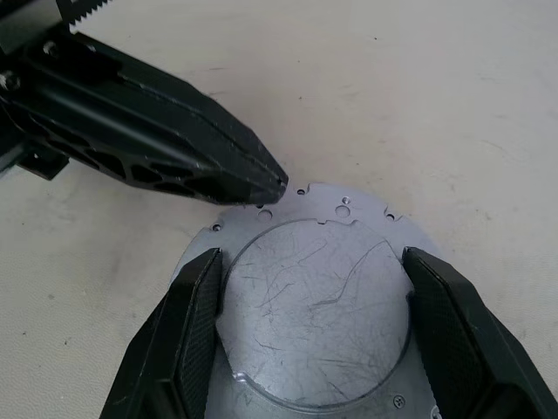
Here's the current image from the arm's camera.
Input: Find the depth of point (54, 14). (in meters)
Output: 0.083
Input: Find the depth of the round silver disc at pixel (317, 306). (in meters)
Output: 0.092
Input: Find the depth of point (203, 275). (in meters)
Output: 0.086
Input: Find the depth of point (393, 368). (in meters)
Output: 0.085
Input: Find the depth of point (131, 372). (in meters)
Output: 0.063
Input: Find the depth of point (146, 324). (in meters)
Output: 0.073
